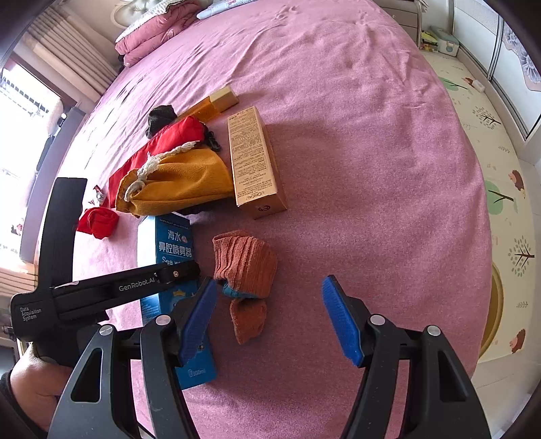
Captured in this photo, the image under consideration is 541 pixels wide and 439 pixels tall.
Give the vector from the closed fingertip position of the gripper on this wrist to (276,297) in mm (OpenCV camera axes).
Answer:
(5, 25, 45)

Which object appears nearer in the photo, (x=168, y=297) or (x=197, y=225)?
(x=168, y=297)

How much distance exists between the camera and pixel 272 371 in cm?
15.2

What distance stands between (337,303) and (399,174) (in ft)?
0.50

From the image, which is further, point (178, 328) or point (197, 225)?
point (197, 225)

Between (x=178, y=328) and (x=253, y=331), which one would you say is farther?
(x=253, y=331)

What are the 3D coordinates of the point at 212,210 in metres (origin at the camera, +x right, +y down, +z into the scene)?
(-0.062, -0.018, 0.224)

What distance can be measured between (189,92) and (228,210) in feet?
1.08

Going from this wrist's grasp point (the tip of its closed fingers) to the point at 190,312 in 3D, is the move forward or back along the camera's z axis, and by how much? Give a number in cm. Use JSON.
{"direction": "back", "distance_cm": 4.7}

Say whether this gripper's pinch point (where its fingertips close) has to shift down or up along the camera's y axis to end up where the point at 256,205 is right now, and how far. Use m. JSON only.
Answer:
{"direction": "up", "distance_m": 0.055}

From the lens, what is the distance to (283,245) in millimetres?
185

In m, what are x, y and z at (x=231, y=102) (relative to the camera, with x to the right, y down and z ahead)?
(-0.057, -0.189, 0.270)

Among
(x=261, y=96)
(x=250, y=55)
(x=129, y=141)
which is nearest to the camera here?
(x=261, y=96)

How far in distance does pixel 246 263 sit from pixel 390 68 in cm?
35.2

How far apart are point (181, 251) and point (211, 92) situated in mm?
293

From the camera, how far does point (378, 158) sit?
0.595 feet

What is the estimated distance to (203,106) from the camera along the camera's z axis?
26.6 cm

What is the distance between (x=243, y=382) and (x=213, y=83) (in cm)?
46.8

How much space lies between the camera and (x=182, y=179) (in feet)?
0.63

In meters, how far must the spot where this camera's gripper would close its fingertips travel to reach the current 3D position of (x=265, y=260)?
0.03

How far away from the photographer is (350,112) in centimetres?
20.8

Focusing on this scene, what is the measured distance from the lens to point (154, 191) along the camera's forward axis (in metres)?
0.18

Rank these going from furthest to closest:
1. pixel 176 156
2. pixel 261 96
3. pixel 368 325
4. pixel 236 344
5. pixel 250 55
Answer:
pixel 250 55 > pixel 261 96 > pixel 176 156 > pixel 236 344 > pixel 368 325

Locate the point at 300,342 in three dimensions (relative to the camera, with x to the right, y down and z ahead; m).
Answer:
(0.026, 0.097, 0.154)

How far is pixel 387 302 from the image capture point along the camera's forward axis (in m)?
0.14

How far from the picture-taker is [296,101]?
23.7cm

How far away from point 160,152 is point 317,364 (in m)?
0.29
